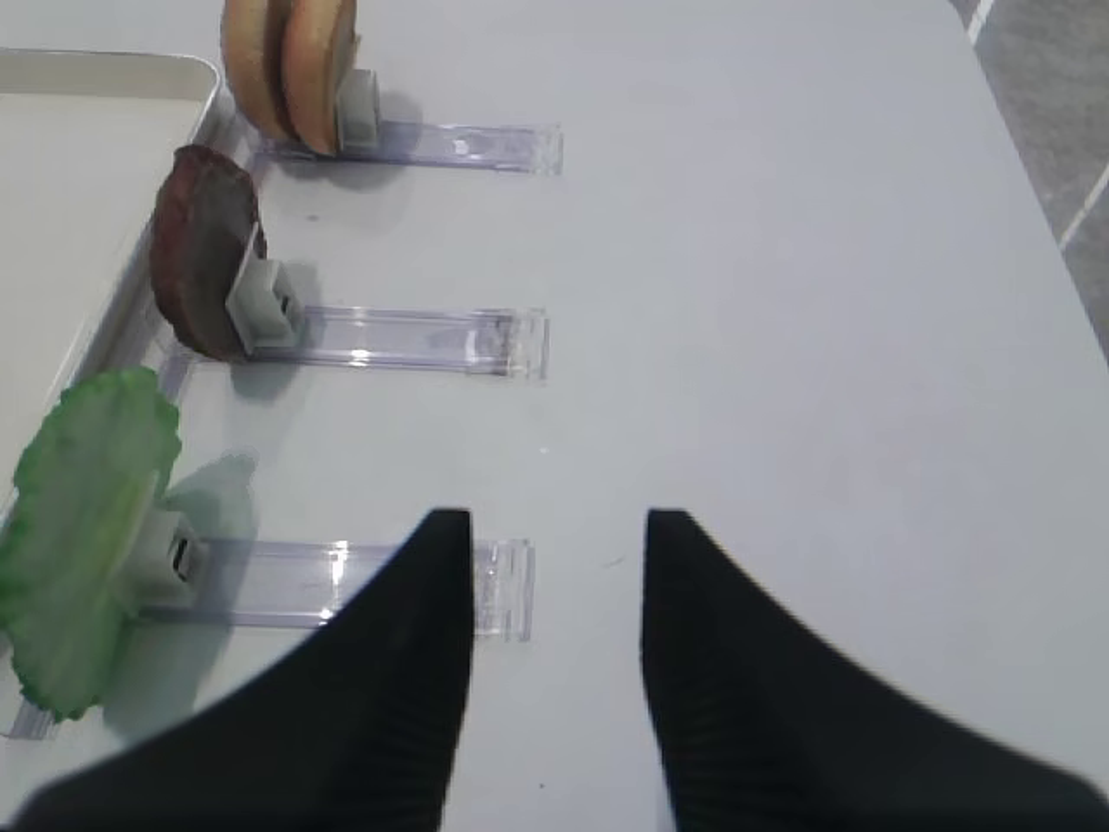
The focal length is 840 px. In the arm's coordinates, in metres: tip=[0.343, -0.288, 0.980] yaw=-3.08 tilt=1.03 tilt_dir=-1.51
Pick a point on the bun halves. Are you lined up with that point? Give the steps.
Bun halves: pixel (290, 70)
Where the gripper would land, going straight down: (551, 831)
Offset right in the image ≈ -0.130 m
Offset up in the image ≈ 0.329 m
Image right, in the arm's axes = (cos(yaw), sin(yaw)) = (cos(-3.08), sin(-3.08)) = (-0.998, -0.062)
Image up, in the arm's axes = (-sin(yaw), cos(yaw)) = (0.062, -0.998)
Move = offset right * image right + offset up * image up = -0.130 * (-0.998, -0.062) + 0.329 * (0.062, -0.998) = (0.150, -0.320) m
Goal = tip + move = (0.343, -0.288) + (0.150, -0.320) = (0.493, -0.608) m
Length of the move = sqrt(0.150^2 + (-0.320)^2) = 0.353 m
Lined up (within 0.02 m)? 0.353 >= 0.02, so no
